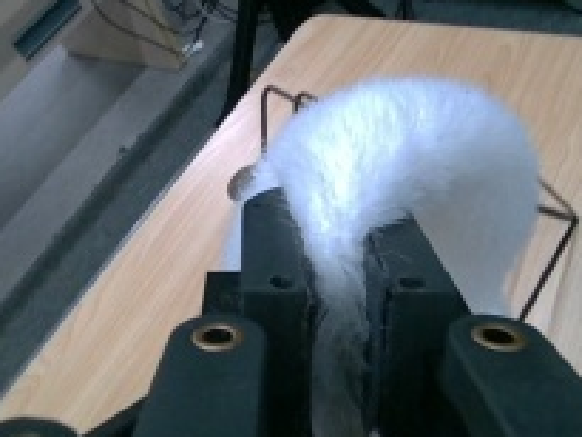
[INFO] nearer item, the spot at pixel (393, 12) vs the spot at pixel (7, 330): spot at pixel (7, 330)
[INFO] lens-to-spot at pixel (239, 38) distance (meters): 1.51
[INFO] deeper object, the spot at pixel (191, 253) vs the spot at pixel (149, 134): spot at pixel (149, 134)
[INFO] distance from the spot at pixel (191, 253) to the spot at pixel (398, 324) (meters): 0.49
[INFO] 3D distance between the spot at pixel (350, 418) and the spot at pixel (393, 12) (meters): 1.72
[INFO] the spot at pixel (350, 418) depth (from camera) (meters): 0.10
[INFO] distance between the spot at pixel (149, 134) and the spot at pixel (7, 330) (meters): 0.62
